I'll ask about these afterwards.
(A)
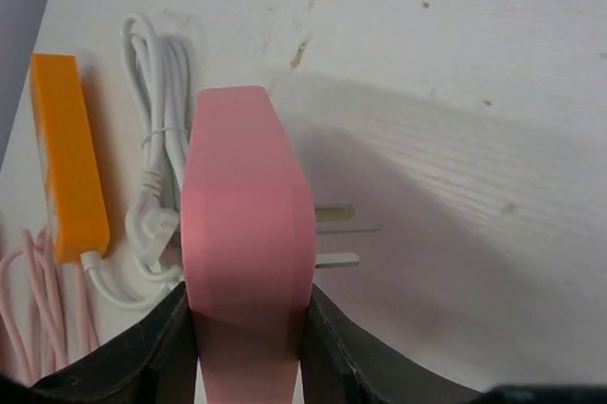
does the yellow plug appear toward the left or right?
left
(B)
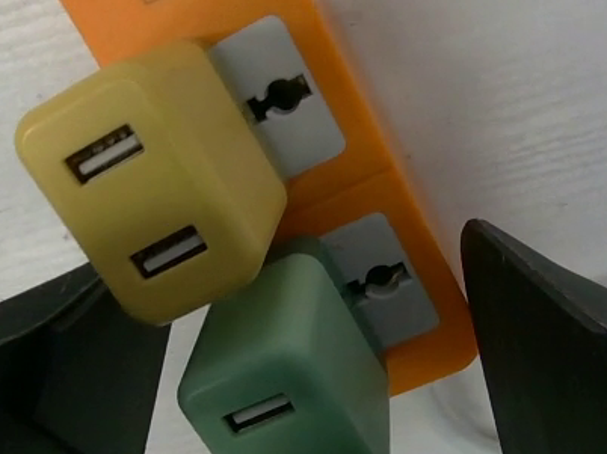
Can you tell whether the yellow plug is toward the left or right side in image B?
left
